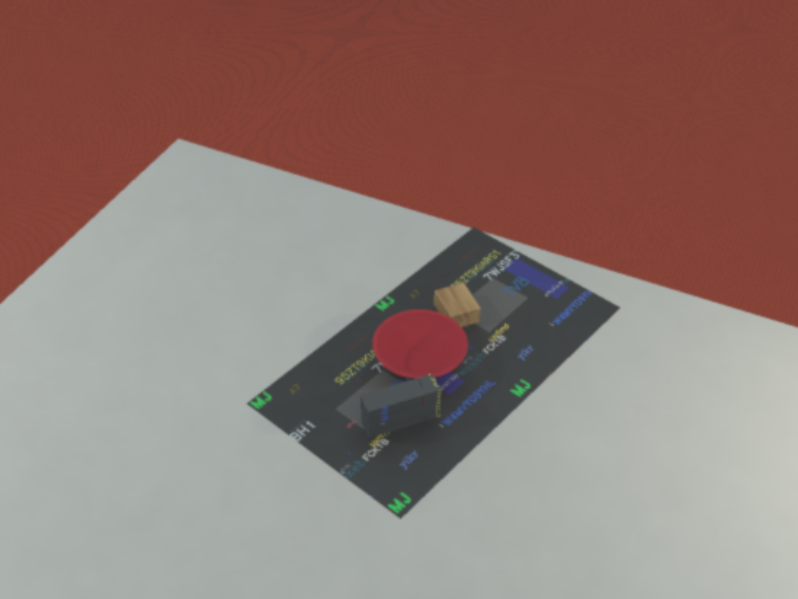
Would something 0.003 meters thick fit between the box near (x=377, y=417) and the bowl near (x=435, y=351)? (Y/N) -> Y
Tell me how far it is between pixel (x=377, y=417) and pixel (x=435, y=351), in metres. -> 0.127 meters
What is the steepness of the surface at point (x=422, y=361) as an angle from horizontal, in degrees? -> 0°
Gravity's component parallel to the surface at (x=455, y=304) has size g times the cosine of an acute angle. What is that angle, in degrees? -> 90°
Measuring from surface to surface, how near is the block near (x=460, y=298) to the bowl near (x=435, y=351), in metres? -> 0.012 meters
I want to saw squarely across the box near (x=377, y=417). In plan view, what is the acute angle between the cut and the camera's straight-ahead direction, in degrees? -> 22°
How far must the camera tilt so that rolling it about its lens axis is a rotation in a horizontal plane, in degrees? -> 46°
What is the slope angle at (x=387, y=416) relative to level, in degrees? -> 90°
